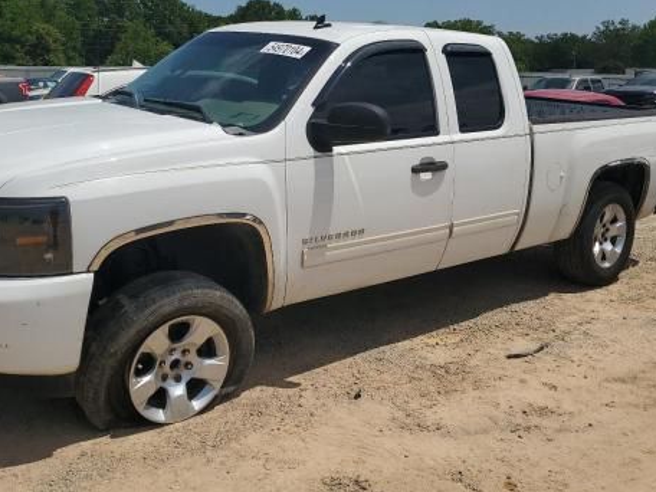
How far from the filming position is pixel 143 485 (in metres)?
3.29

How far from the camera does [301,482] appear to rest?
3396 mm

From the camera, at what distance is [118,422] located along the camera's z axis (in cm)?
370

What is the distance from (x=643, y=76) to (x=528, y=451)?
21793mm

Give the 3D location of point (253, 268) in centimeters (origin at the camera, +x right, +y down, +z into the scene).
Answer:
(-38, 11, 402)

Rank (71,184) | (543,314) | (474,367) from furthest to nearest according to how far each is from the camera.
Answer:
(543,314) → (474,367) → (71,184)

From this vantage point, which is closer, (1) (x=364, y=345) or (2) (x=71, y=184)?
(2) (x=71, y=184)

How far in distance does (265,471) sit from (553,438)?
1.43 meters

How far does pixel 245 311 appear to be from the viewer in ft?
12.9

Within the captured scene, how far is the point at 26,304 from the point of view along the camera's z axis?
3.15 meters

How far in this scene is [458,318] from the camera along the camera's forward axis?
558 cm

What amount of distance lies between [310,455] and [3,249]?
161 centimetres

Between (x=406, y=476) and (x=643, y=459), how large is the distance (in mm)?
1151

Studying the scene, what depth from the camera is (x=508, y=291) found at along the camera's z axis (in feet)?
20.6

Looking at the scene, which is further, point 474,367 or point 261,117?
point 474,367

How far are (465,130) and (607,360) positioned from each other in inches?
65.0

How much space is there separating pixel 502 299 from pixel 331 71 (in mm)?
2625

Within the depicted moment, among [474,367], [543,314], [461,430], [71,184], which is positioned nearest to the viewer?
[71,184]

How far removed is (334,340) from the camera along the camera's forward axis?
504cm

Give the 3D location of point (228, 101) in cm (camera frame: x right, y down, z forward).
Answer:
(-54, -77, 421)

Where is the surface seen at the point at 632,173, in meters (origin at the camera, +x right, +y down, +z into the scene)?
(2.46, -0.59, 6.51)

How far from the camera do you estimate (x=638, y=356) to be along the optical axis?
16.4 feet
